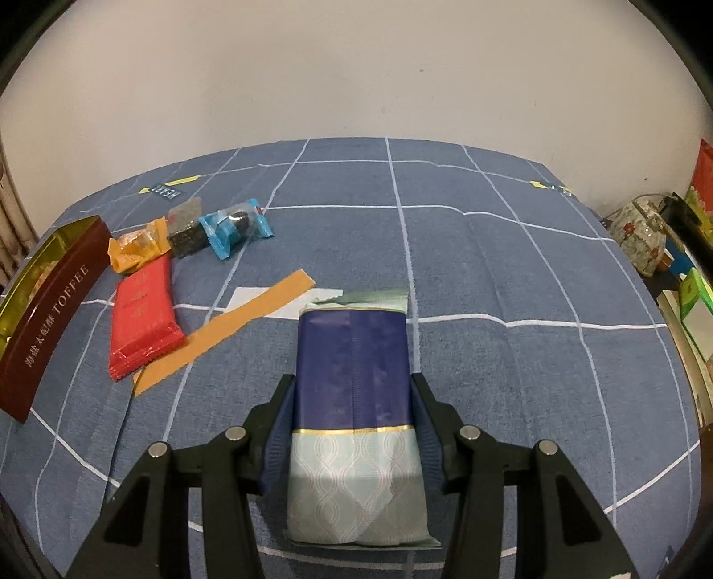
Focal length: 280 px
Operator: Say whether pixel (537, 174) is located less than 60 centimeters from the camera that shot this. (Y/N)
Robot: Y
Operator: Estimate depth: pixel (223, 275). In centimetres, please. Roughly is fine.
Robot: About 18 centimeters
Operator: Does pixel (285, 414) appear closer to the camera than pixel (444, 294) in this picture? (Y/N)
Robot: Y
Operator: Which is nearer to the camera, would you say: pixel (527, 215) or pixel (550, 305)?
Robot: Pixel (550, 305)
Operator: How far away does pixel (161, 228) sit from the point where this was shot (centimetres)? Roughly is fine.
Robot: About 21 centimeters
